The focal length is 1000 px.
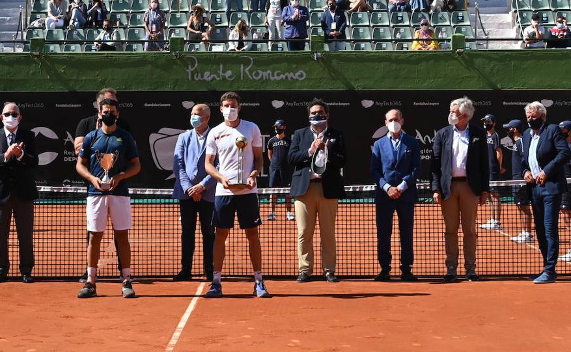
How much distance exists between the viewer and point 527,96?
21.8 m

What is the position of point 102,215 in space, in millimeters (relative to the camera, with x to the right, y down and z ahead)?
(-1902, 413, 10306)

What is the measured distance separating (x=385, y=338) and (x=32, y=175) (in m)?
5.09

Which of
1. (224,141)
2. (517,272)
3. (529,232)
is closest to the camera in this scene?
(224,141)

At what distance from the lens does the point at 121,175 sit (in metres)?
10.3

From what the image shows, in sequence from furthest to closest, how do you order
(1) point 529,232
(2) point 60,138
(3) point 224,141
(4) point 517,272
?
(2) point 60,138 → (1) point 529,232 → (4) point 517,272 → (3) point 224,141

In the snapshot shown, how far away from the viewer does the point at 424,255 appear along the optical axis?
1388cm

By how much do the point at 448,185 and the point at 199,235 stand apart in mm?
6001

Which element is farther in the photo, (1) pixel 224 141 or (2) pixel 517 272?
(2) pixel 517 272

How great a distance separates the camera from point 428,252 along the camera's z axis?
14188 mm

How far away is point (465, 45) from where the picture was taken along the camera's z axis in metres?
22.3

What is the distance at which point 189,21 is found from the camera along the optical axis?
23.5 metres

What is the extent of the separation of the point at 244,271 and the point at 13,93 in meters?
11.3

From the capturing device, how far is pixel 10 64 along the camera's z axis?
21.8m

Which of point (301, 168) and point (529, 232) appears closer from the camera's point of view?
point (301, 168)

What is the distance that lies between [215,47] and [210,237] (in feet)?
40.1

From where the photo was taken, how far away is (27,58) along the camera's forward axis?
21819 mm

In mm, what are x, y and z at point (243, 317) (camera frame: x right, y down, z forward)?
(-395, 1322, 9303)

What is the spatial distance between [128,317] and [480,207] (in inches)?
444

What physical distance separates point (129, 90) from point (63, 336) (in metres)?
13.8

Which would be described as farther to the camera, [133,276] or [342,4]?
[342,4]

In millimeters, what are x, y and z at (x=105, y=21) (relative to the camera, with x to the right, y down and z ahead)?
(-4172, -3583, 22910)

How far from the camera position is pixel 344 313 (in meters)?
9.51
